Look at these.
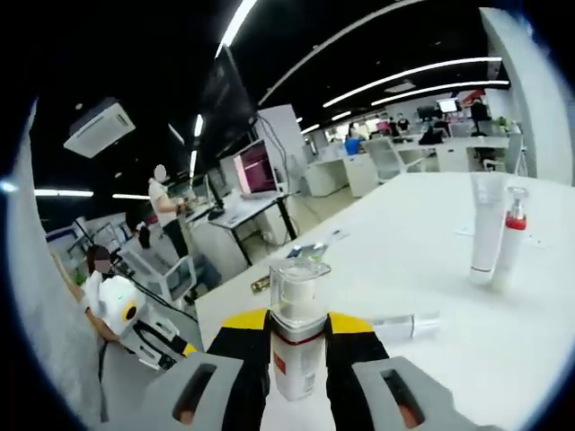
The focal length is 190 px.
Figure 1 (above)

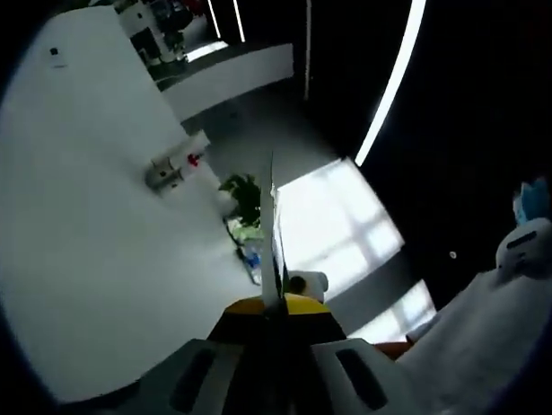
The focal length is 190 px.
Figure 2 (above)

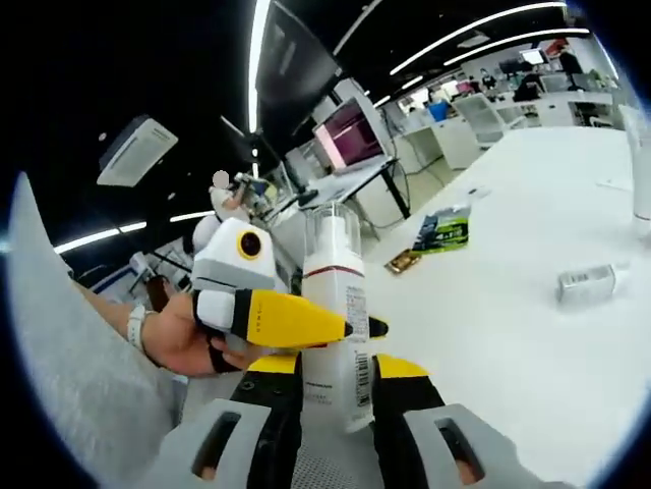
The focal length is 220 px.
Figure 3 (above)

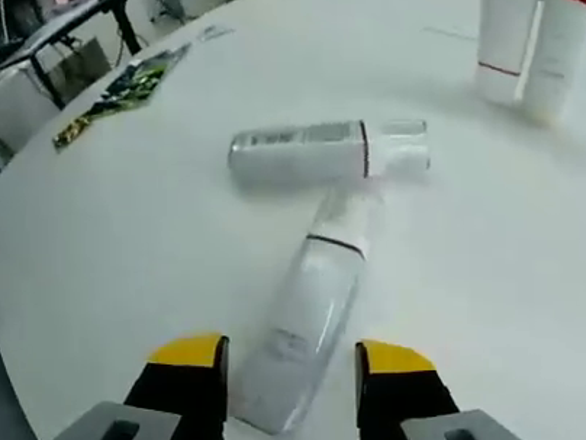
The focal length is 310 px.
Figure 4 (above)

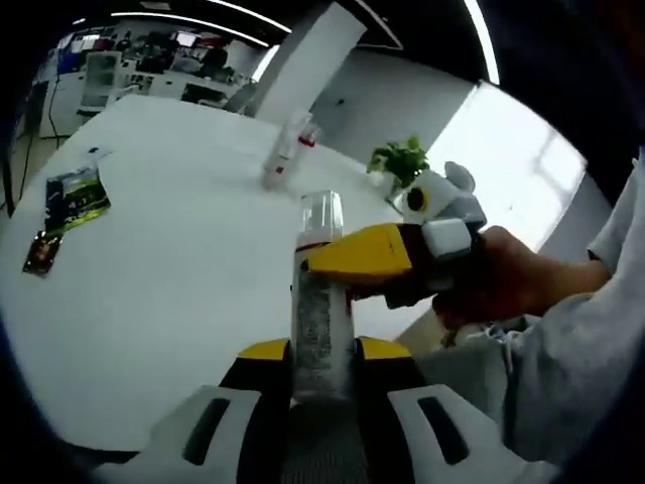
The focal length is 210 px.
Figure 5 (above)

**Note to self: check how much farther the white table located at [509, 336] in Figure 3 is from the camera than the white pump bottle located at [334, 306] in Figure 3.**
0.2 feet

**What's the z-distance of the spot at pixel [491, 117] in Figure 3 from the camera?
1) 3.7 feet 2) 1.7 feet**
1

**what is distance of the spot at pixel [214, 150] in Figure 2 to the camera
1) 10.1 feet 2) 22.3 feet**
1

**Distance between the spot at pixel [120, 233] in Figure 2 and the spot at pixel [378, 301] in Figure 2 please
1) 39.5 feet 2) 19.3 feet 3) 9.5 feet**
3

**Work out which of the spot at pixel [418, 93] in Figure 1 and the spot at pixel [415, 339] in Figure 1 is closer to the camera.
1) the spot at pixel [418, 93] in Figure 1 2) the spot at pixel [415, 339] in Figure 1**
2

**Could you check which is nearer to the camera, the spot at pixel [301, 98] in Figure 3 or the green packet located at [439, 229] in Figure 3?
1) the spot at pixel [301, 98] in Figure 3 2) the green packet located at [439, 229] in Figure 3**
2

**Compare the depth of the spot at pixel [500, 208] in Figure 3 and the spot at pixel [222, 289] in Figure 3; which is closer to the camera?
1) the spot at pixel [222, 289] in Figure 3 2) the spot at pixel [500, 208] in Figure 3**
1

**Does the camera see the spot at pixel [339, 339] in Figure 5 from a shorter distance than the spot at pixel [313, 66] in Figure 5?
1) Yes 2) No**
1

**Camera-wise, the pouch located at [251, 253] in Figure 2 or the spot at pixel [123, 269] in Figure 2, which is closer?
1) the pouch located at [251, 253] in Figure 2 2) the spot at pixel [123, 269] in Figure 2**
2

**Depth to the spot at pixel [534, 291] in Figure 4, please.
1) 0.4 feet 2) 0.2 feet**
1

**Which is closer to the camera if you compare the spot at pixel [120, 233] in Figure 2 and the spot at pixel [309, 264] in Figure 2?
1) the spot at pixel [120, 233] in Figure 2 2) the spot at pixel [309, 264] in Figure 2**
1

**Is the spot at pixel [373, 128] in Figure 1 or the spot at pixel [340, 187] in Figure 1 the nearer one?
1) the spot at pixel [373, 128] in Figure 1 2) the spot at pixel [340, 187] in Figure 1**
2

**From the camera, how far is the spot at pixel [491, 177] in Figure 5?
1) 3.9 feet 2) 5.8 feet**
2

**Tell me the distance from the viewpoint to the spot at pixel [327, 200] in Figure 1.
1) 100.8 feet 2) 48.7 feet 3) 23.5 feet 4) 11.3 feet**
4

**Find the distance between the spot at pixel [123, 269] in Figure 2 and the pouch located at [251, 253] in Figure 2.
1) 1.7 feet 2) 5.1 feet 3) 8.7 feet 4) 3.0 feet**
4

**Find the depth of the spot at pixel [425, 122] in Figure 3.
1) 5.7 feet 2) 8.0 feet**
2

